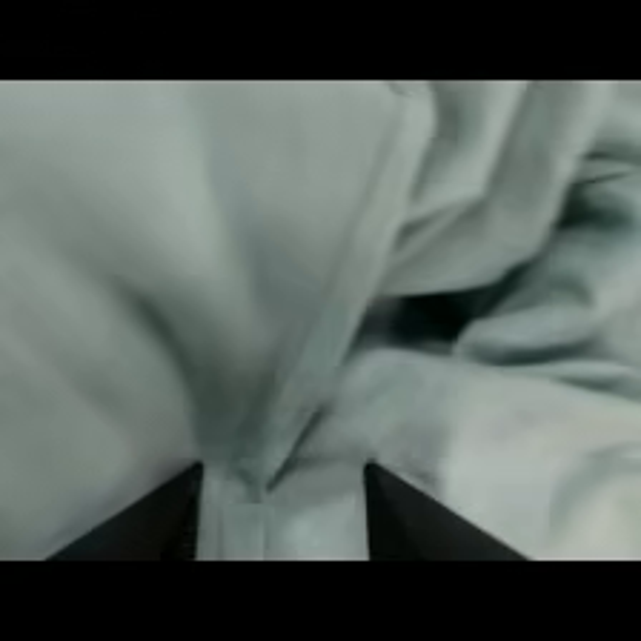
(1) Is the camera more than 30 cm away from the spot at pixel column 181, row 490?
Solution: No
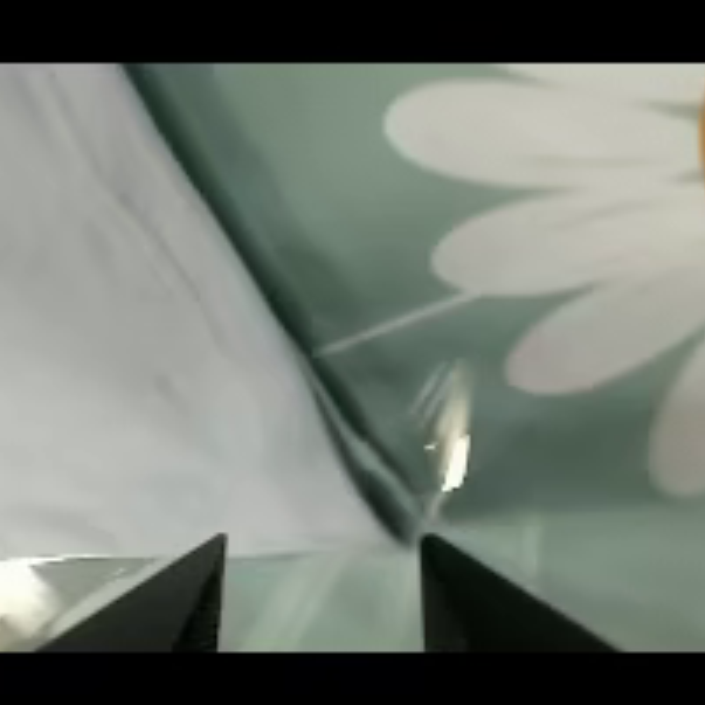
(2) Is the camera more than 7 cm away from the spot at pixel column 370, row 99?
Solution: Yes
